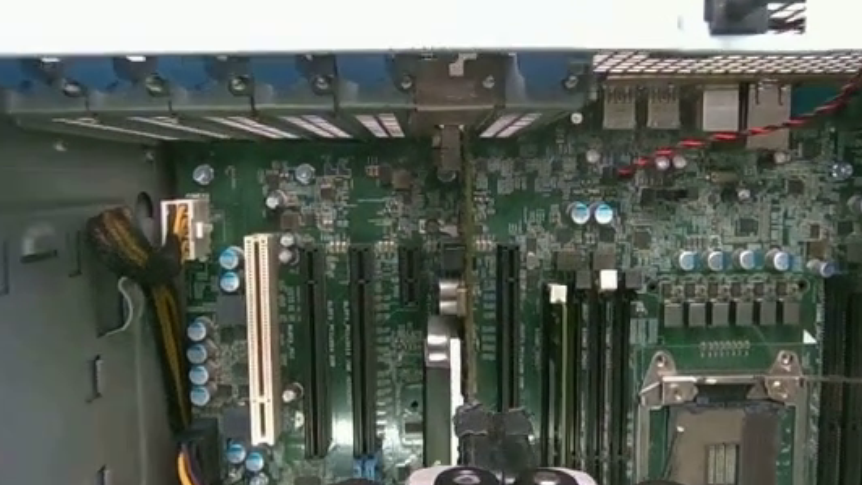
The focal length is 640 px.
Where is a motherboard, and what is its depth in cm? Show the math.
Location: (512, 299)
Endpoints: (188, 305), (846, 305)
Apparent span = 846 − 188 = 658 px
True span ≈ 28.1 cm
Distance = focal length × true span / apparent span = 640 × 28.1 / 658 = 27.3 cm
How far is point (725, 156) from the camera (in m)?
0.270
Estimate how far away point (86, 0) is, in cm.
11.3
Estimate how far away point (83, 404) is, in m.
0.203
